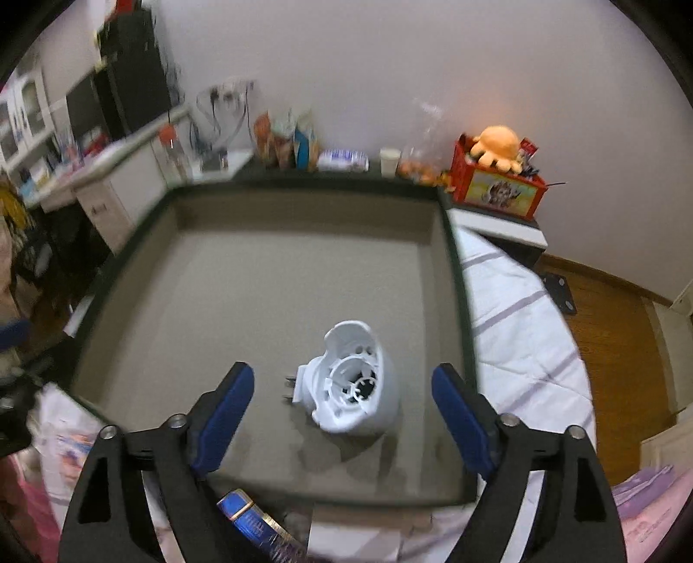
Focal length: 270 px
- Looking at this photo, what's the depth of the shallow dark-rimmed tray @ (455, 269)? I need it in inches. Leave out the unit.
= 6
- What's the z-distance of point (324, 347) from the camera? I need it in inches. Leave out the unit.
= 7
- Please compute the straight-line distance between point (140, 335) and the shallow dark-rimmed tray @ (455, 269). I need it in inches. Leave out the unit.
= 10
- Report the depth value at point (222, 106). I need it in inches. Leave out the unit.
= 33
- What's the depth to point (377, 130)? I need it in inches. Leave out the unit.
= 34
